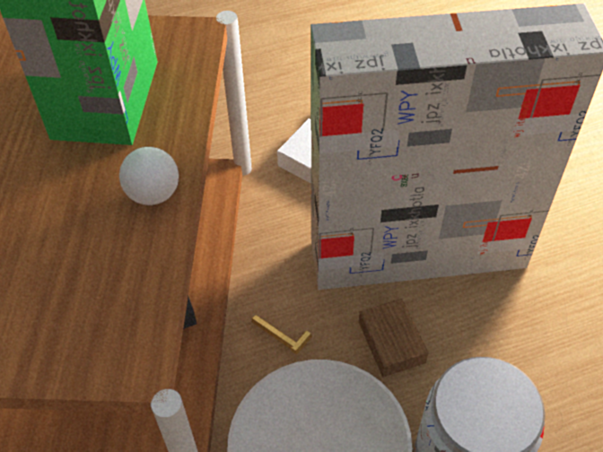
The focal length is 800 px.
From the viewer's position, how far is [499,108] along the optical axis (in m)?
0.581

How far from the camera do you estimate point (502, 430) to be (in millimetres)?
552

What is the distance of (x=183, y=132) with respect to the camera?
1.982ft

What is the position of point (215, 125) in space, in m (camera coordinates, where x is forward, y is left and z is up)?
(0.882, 0.094, 0.111)

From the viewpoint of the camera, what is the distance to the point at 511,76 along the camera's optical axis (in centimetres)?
55.6

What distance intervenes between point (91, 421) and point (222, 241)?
20.5 cm

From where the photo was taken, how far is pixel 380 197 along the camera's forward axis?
2.129ft

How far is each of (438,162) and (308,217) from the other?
0.211 meters

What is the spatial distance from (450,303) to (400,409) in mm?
138

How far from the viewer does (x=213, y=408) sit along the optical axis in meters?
0.670

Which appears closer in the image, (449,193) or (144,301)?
(144,301)

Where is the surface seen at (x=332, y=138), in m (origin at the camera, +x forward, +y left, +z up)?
(0.586, -0.023, 0.064)

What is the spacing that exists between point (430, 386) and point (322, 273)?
0.138 metres

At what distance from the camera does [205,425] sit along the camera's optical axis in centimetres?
65.7

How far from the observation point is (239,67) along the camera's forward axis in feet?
2.370

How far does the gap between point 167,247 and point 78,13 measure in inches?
6.29

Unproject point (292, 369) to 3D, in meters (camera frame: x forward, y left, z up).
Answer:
(0.666, 0.008, -0.120)

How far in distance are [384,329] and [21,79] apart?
1.201 feet

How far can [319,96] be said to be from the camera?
55.1cm
